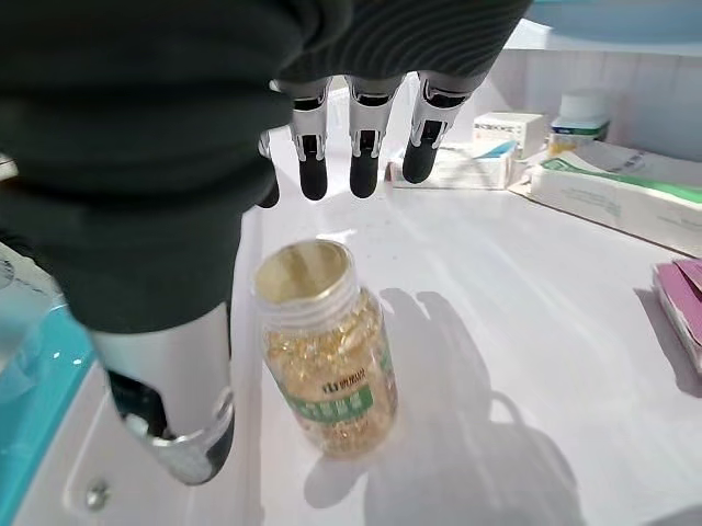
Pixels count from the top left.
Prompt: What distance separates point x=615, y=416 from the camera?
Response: around 6.0 inches

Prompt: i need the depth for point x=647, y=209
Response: around 9.2 inches

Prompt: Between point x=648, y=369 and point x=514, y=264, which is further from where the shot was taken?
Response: point x=514, y=264

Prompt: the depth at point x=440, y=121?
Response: around 4.9 inches

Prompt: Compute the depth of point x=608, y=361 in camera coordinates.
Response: around 6.9 inches

